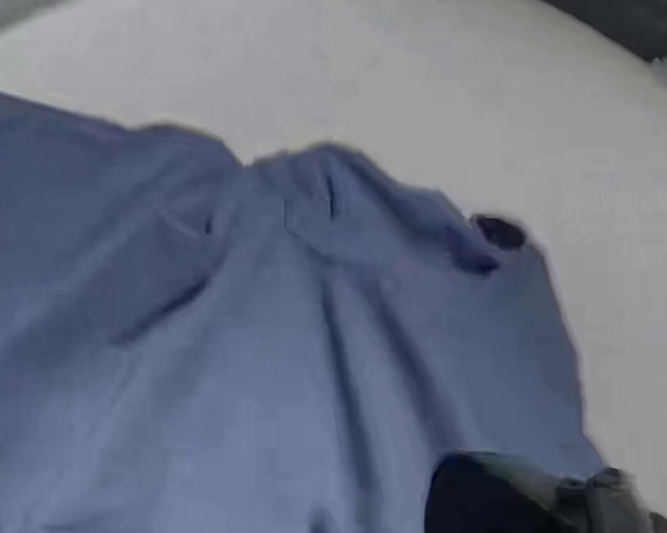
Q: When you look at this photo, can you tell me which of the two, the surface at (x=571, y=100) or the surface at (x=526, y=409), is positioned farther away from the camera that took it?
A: the surface at (x=571, y=100)
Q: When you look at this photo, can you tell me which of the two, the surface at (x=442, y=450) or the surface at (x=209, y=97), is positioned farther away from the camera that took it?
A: the surface at (x=209, y=97)
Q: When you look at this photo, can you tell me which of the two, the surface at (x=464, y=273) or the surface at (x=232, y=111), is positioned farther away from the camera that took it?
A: the surface at (x=232, y=111)
